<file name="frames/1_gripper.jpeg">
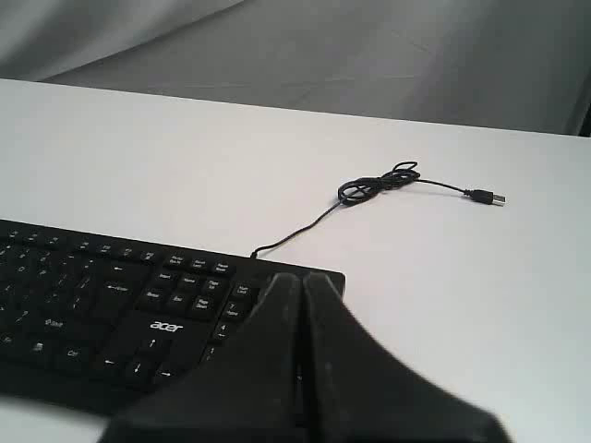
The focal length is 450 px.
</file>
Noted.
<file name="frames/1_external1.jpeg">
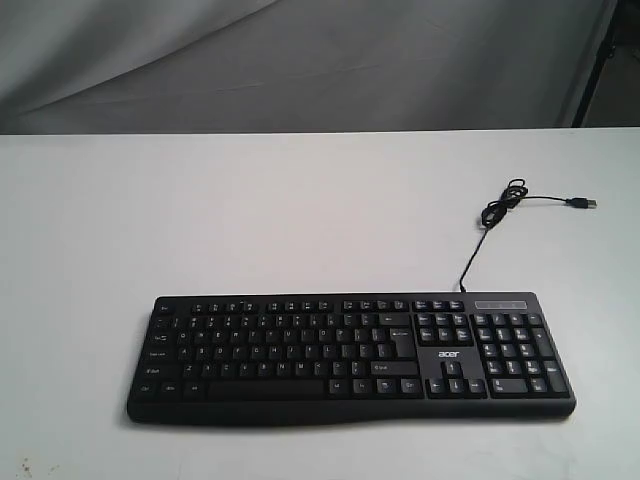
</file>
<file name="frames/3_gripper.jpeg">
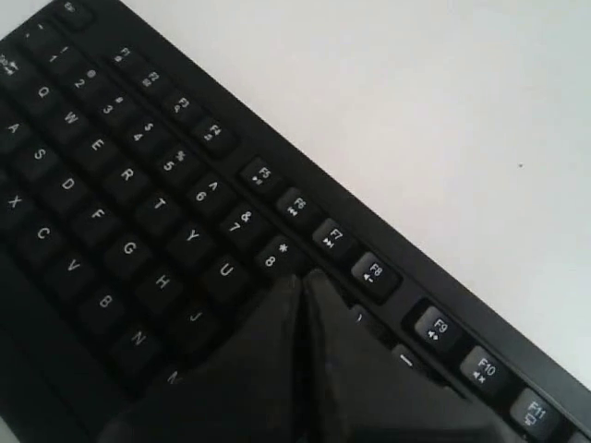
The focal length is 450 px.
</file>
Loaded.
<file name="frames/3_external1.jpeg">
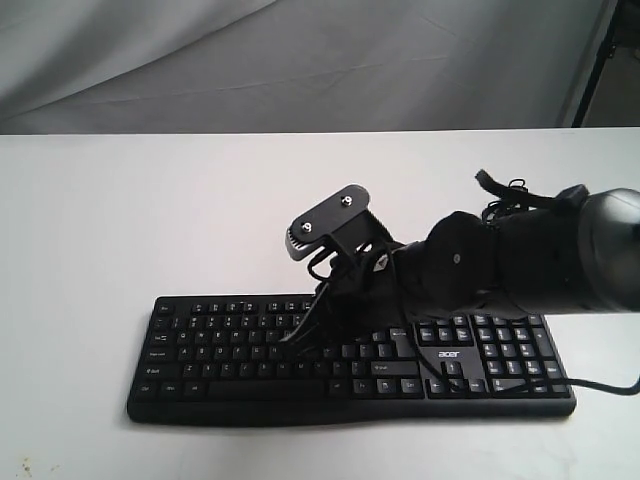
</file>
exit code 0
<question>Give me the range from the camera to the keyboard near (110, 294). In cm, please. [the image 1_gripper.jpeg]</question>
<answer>Looks like 33.0cm.</answer>
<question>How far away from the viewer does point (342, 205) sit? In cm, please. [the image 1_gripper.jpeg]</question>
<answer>That's 46.5cm.</answer>
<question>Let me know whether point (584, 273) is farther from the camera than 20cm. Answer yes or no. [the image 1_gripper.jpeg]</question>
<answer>Yes.</answer>
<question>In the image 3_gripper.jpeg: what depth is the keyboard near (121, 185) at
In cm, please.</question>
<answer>Roughly 18.2cm.</answer>
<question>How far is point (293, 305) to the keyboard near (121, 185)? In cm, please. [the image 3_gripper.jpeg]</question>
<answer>They're about 11.3cm apart.</answer>
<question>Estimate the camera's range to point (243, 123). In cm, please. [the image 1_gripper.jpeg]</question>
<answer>It's 63.3cm away.</answer>
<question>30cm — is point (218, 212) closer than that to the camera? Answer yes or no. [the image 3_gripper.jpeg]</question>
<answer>Yes.</answer>
